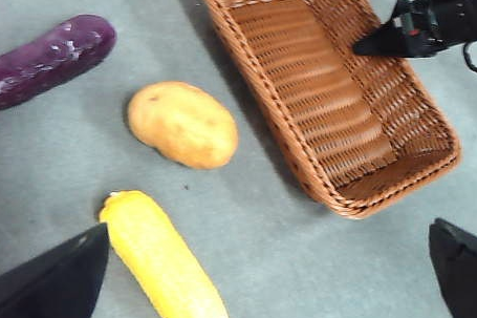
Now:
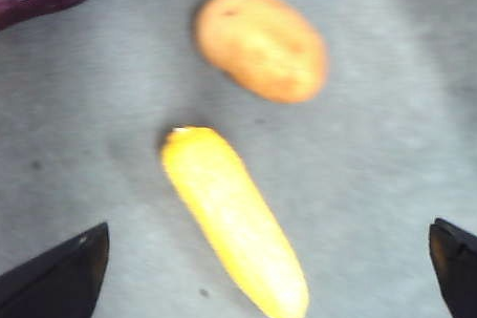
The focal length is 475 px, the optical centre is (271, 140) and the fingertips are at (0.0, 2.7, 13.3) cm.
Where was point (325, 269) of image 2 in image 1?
[250, 309]
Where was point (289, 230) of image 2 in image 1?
[216, 276]
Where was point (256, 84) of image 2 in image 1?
[180, 154]
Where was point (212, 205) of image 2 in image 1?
[142, 252]
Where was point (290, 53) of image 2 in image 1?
[206, 125]
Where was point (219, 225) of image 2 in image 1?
[149, 269]
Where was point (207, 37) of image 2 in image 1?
[136, 120]
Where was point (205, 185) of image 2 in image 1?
[137, 236]
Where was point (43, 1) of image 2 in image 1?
out of view
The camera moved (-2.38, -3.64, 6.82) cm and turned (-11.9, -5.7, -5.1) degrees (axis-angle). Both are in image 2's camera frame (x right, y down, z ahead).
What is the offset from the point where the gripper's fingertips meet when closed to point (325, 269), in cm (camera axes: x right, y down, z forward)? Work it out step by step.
In image 1: (250, 309)
Lens distortion: small
Without the rotation = (250, 309) rotated by (11.9, 5.7, 5.1) degrees = (287, 204)
Disparity in y = 204 - 269 = -65 px
Pixels from centre = 204 - 140 = 64 px
Depth = (focal length · move down - pixels from centre · move ahead) / disparity = (475 · (-3.64) - 64 · 6.82) / (-65) = (-1729 - 436.48) / (-65) = -2165.48 / (-65) = 33.3 cm
Right of the camera = (x - centre x) · depth / focal length = (325 - 271) · 33.3 / 475 = 3.8 cm
Down from the camera = (y - centre y) · depth / focal length = (269 - 140) · 33.3 / 475 = 9.0 cm
Offset = (right, down, depth) - fingertips = (3.8, 9.0, 33.3) - (0.0, 2.7, 13.3) = (3.8, 6.3, 20.0) cm
Between the fingers? no
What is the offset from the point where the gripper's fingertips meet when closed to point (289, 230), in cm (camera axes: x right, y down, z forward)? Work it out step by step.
In image 1: (216, 276)
Lens distortion: small
Without the rotation = (216, 276) rotated by (11.9, 5.7, 5.1) degrees = (258, 170)
Disparity in y = 170 - 230 = -60 px
Pixels from centre = 170 - 140 = 30 px
Depth = (focal length · move down - pixels from centre · move ahead) / disparity = (475 · (-3.64) - 30 · 6.82) / (-60) = (-1729 - 204.6) / (-60) = -1933.6 / (-60) = 32.2 cm
Right of the camera = (x - centre x) · depth / focal length = (289 - 271) · 32.2 / 475 = 1.2 cm
Down from the camera = (y - centre y) · depth / focal length = (230 - 140) · 32.2 / 475 = 6.1 cm
Offset = (right, down, depth) - fingertips = (1.2, 6.1, 32.2) - (0.0, 2.7, 13.3) = (1.2, 3.4, 18.9) cm
Between the fingers? no
